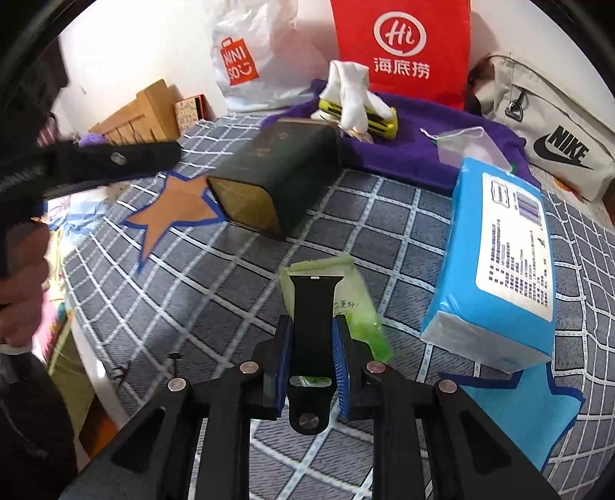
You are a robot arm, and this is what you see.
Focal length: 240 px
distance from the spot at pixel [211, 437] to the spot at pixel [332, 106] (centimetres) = 32.0
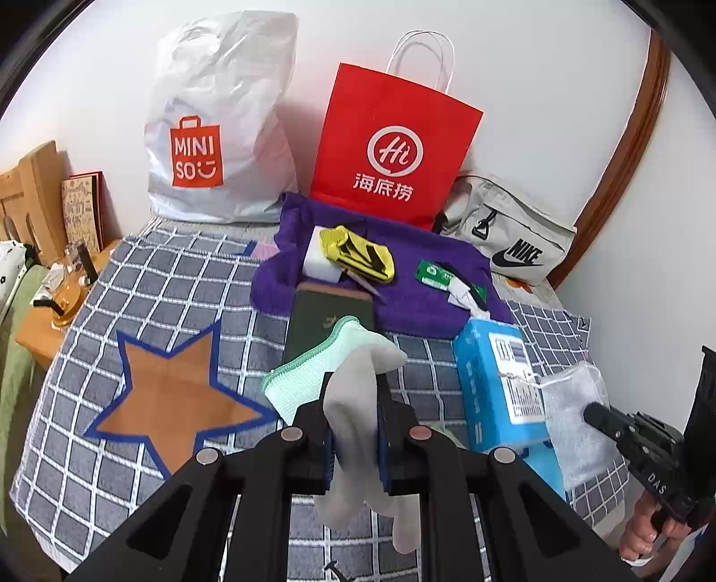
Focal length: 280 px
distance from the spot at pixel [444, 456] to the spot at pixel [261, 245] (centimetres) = 37.4
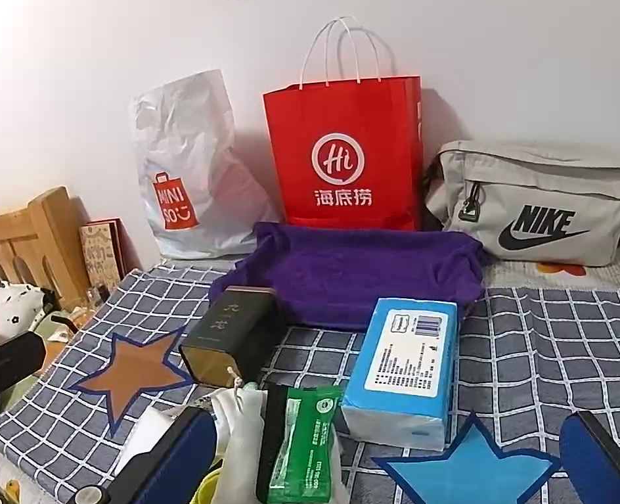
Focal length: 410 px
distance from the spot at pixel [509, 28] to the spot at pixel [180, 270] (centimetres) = 70.5
